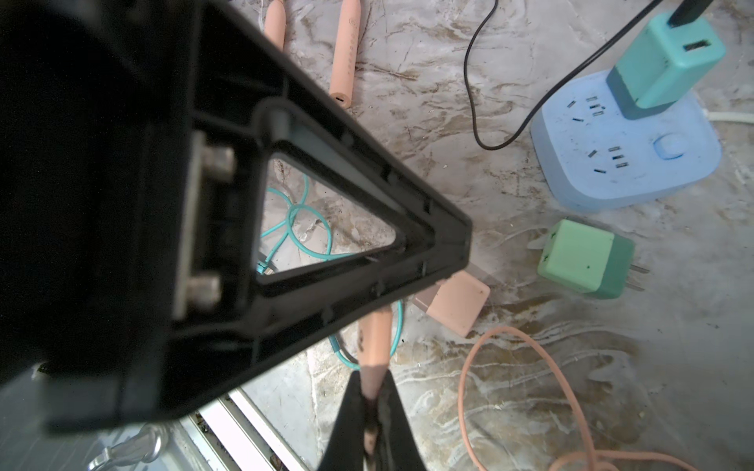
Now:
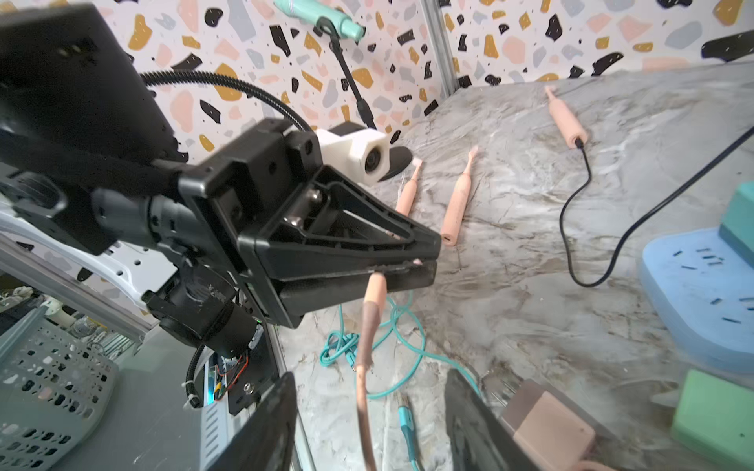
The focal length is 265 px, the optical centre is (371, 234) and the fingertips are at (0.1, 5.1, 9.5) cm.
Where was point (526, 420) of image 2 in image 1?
[437, 295]
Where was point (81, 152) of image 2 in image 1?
out of view
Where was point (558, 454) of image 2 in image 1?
[463, 317]
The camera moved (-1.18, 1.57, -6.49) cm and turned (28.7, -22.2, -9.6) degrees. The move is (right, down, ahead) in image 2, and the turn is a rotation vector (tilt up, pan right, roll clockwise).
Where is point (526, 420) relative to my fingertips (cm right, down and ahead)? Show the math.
Same point in image 1: (437, 295)
Lens distortion: small
Corrected for the turn = (437, 295) rotated by (-28.7, 22.2, 9.6) degrees = (585, 545)
Disparity in y = 545 - 420 = 125 px
Pixels from centre = 545 - 234 = 311 px
Depth = (focal length * move down - pixels from centre * move ahead) / disparity = (265 * 1.57 - 311 * (-6.49)) / 125 = (416.05 - (-2018.39)) / 125 = 2434.44 / 125 = 19.5 cm
Right of the camera ~ 11.4 cm
Down from the camera ~ 12.8 cm
From the fingertips = (right, down, depth) - fingertips = (11.4, 12.8, 19.5) - (0.1, 5.1, 9.5) = (11.3, 7.7, 10.0) cm
Is that point where the fingertips would close? no
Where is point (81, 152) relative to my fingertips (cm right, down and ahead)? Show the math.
Same point in image 1: out of view, so can't triangulate
Depth by eye ~ 12.0 cm
Right of the camera ~ -13.2 cm
Down from the camera ~ -3.5 cm
From the fingertips = (right, down, depth) - fingertips = (-13.2, -3.5, 12.0) - (0.1, 5.1, 9.5) = (-13.3, -8.6, 2.5) cm
Is that point where the fingertips would close? no
